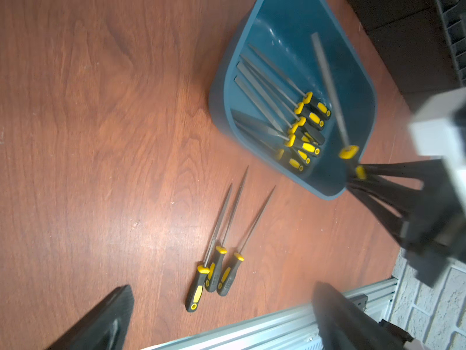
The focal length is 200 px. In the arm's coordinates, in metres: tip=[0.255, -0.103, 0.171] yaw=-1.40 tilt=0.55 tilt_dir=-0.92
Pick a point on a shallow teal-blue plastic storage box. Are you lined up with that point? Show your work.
Shallow teal-blue plastic storage box: pixel (278, 27)
Where the gripper would land: (159, 195)
Gap right in the image ~ 0.154 m
Gap up in the image ~ 0.190 m
Image right, in the arm's axes = (cos(yaw), sin(yaw)) = (cos(-1.40), sin(-1.40)) = (0.170, -0.985)
Image up, in the arm's axes = (-sin(yaw), cos(yaw)) = (0.985, 0.170)
Move = gap right * image right + gap up * image up = 0.154 * (0.170, -0.985) + 0.190 * (0.985, 0.170) = (0.213, -0.119) m
Target = tip + move = (0.255, -0.103) + (0.213, -0.119) = (0.468, -0.222) m
Length of the move = sqrt(0.213**2 + (-0.119)**2) = 0.244 m
Lined up (within 0.02 m)? 0.244 >= 0.02, so no
